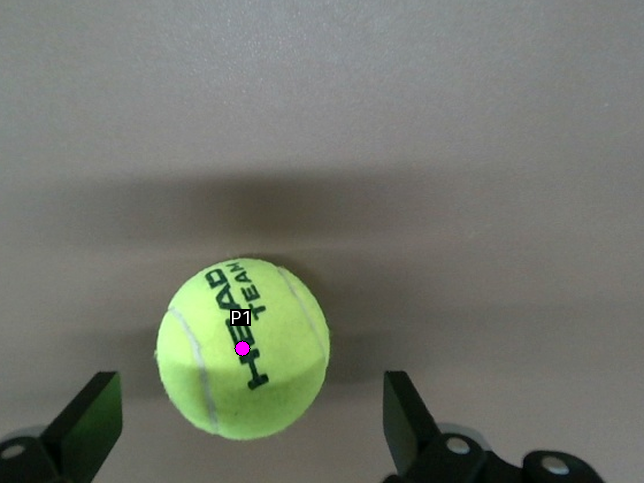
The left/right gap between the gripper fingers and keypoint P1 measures 0.002 m to the left.
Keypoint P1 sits 0.145 m from the camera.
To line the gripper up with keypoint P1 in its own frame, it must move 0.020 m up.
